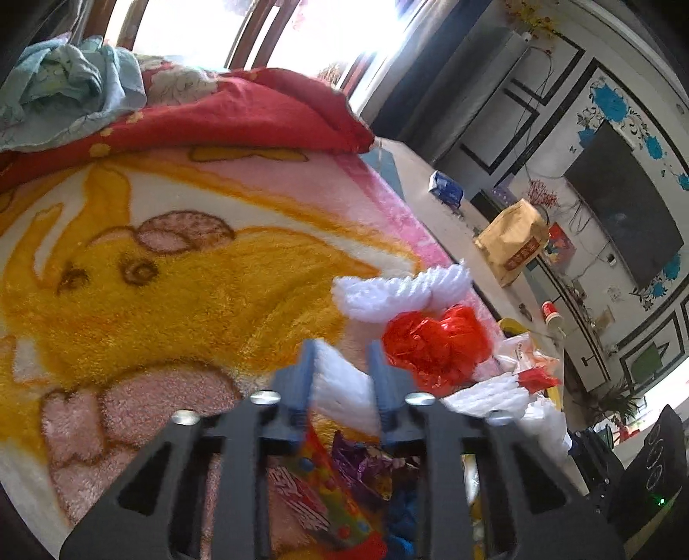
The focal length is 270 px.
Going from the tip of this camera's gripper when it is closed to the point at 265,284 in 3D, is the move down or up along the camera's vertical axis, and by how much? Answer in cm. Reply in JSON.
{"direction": "up", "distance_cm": 3.4}

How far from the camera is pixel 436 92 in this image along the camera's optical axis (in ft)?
5.29

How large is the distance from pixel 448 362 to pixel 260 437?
140 mm

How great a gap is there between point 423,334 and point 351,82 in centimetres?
195.7

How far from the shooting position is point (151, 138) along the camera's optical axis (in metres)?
0.19

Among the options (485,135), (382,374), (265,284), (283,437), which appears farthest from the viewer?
(485,135)

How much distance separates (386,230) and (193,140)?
0.26 metres

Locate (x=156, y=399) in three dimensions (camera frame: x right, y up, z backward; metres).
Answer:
(-0.098, -0.061, -0.104)

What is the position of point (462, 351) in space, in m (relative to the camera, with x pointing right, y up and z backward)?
(0.086, -0.049, -0.172)

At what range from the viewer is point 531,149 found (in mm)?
1631

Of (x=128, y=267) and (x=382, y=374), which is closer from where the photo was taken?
(x=382, y=374)

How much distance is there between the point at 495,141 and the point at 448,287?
7.875 feet

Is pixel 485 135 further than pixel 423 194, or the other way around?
pixel 485 135

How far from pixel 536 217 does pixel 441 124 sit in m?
1.60

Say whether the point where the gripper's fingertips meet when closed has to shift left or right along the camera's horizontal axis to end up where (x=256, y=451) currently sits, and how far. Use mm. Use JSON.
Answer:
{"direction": "left", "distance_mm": 22}

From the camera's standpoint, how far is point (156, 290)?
13.9 cm

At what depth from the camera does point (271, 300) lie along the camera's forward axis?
180 mm

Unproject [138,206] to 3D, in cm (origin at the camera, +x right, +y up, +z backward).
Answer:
(-16.9, 6.4, -16.4)

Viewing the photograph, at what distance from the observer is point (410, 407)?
0.08 metres

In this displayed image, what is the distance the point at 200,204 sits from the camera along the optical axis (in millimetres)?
199

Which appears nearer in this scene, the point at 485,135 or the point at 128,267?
the point at 128,267

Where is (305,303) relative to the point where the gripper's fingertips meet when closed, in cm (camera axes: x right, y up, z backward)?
(-2.7, 2.0, -6.2)

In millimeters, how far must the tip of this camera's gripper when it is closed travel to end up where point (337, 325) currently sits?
63

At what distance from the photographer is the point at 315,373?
0.321 ft

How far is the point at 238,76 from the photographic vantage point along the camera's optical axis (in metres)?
0.35

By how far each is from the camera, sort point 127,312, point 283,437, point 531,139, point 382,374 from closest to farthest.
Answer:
point 283,437 < point 382,374 < point 127,312 < point 531,139

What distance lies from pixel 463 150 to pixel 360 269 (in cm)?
242.4
